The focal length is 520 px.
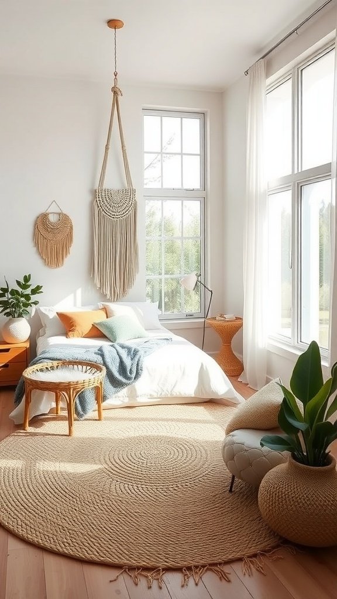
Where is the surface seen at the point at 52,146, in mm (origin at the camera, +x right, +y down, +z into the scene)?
(-1164, -1542, 5227)

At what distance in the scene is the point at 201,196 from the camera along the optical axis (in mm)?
5781

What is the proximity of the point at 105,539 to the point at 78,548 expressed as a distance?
0.13 meters

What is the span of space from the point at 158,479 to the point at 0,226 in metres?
3.25

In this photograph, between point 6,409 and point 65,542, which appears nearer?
point 65,542

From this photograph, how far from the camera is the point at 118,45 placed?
14.6ft

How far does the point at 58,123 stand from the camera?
5.23 meters

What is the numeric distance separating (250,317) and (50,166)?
250 centimetres

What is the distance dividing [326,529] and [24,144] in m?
4.44

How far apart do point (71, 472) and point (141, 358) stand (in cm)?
127

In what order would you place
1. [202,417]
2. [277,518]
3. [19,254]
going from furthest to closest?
1. [19,254]
2. [202,417]
3. [277,518]

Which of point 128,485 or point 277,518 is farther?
point 128,485

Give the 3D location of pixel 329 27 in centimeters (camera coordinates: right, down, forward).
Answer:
(113, -192, 366)

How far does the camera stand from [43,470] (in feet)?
9.95

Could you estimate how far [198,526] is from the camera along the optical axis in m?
2.40

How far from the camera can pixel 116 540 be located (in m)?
2.29

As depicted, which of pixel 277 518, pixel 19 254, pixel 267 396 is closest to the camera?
pixel 277 518

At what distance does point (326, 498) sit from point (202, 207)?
13.5 feet

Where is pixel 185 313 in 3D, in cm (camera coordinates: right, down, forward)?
(19, 15, 582)

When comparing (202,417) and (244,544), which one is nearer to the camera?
(244,544)

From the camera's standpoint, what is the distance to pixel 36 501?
2.66 meters

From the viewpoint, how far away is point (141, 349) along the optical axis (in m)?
4.25

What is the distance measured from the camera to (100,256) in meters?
5.38
